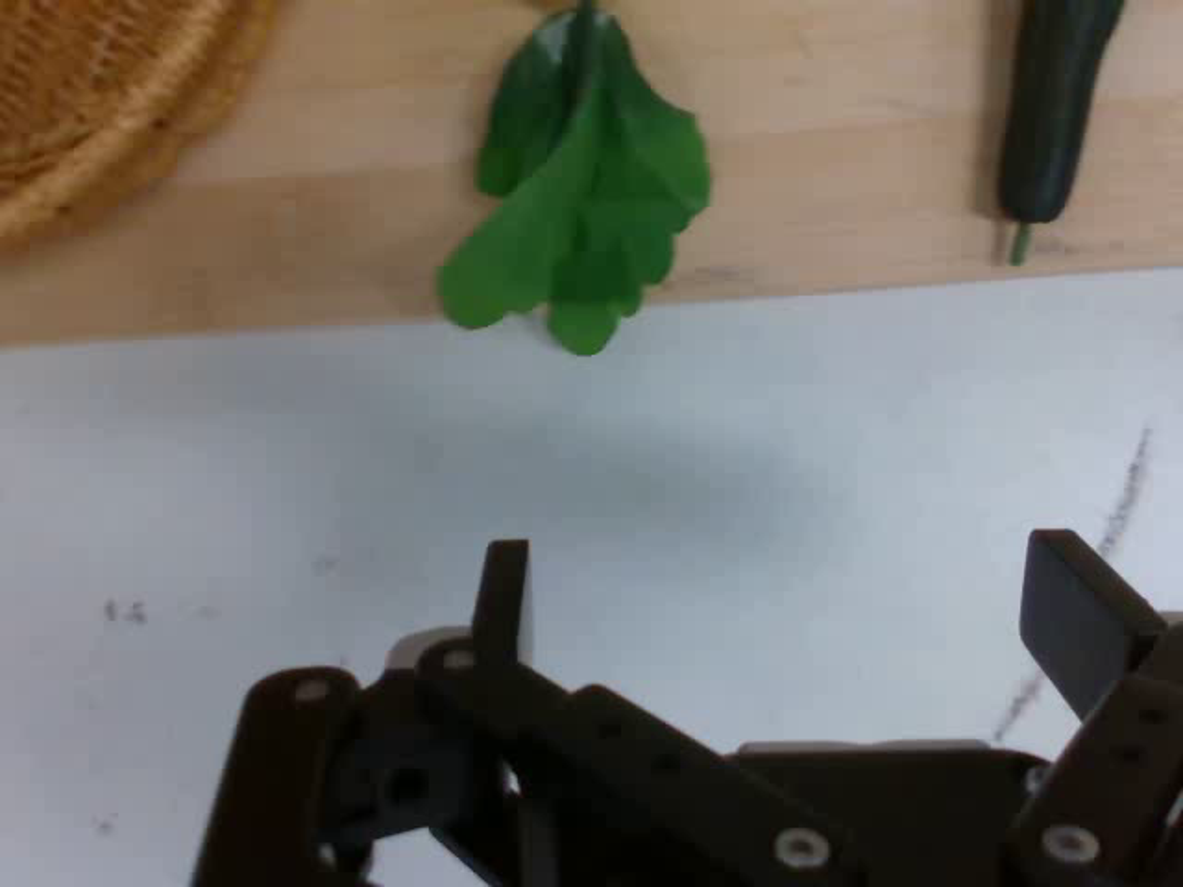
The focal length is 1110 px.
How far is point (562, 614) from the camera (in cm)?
33.5
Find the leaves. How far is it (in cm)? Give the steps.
Position in the image: (581, 194)
Opposite edges: (546, 325), (631, 48)
Size in pixels = sqrt((631 - 546)**2 + (325 - 48)**2) = 290 px
Real size ~ 8.1 cm
Depth = focal length * real size / size in pixels = 1110 * 8.1 / 290 = 31.0 cm
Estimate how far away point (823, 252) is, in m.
0.319
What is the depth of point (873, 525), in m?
0.321
